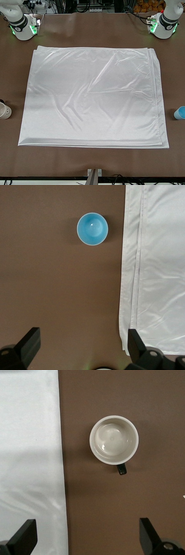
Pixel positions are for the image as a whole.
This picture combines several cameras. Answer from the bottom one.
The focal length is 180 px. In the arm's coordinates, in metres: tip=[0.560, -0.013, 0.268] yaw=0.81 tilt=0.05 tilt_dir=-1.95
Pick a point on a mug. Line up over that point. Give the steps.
Mug: at (114, 440)
Going straight down, the gripper lands at: (99, 467)
Offset right in the picture: about 0.037 m
Offset up in the picture: about 0.064 m
Picture right, in the arm's axes = (cos(yaw), sin(yaw)) = (cos(0.81), sin(0.81)) = (0.689, 0.724)
Picture up, in the arm's axes = (-sin(yaw), cos(yaw)) = (-0.724, 0.689)
Move = offset right * picture right + offset up * picture up = 0.037 * (0.689, 0.724) + 0.064 * (-0.724, 0.689) = (-0.021, 0.071) m
Goal = tip + move = (0.560, -0.013) + (-0.021, 0.071) = (0.539, 0.058) m
Length of the move = sqrt((-0.021)^2 + 0.071^2) = 0.074 m
Lined up before the move (within 0.02 m)? 0.074 >= 0.02, so no
